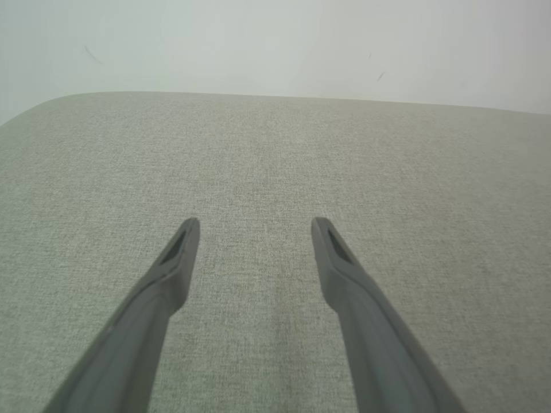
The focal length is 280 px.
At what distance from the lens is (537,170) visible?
0.980 ft

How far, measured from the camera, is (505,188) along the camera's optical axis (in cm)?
26.6

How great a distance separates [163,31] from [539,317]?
66.1cm

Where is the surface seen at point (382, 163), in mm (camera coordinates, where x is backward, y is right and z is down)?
(-277, 102, -41)

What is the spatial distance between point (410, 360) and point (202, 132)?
0.925ft

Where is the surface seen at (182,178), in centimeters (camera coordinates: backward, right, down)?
(-23.0, -7.7, -2.3)

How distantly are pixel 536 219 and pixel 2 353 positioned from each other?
15.04 inches

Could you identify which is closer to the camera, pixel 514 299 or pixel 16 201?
pixel 514 299

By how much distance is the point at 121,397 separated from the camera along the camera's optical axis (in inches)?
2.05

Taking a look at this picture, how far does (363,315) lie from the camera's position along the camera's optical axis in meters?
0.071

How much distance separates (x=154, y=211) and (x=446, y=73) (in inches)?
26.17

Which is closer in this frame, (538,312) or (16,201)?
(538,312)

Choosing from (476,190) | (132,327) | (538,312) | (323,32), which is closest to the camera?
(132,327)

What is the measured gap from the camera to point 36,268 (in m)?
0.159

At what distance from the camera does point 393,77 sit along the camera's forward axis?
60.7 cm

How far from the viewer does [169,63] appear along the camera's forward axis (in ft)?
1.845

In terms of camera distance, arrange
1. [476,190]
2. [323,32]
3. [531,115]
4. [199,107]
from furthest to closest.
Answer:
[323,32]
[531,115]
[199,107]
[476,190]

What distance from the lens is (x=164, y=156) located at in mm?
252

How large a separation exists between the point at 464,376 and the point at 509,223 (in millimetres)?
145

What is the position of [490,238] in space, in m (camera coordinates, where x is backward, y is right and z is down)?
(-0.215, 0.161, 0.024)

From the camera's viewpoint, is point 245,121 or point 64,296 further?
point 245,121

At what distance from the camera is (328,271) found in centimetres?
8.7

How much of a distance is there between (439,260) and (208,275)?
0.154 m
